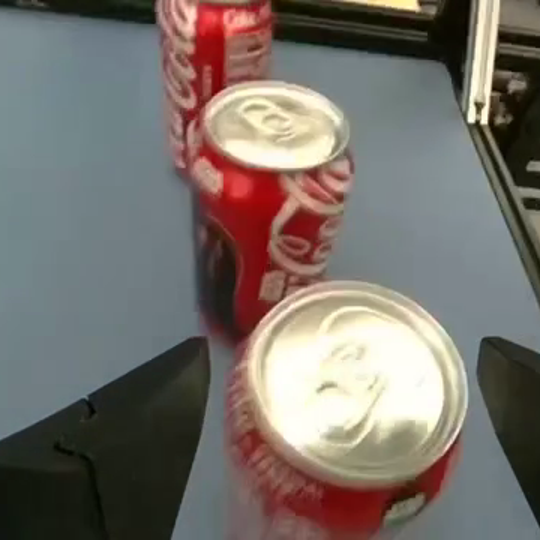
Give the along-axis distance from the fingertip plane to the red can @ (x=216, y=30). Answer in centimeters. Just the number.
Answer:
18.3
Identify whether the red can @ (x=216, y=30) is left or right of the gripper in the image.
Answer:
left
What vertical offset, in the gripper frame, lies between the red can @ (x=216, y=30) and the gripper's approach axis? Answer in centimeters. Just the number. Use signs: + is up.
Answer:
+8.9
